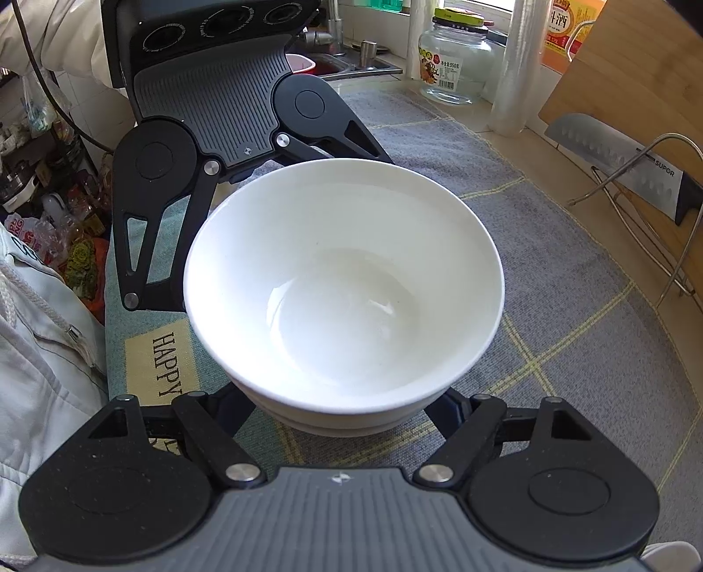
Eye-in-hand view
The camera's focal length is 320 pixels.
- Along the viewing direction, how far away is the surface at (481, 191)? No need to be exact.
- 28 centimetres.
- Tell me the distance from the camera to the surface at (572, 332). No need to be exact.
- 20 centimetres.
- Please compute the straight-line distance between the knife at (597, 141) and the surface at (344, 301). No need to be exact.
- 32 centimetres.
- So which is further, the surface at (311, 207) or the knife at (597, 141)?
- The knife at (597, 141).
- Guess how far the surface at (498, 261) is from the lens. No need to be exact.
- 10 centimetres.
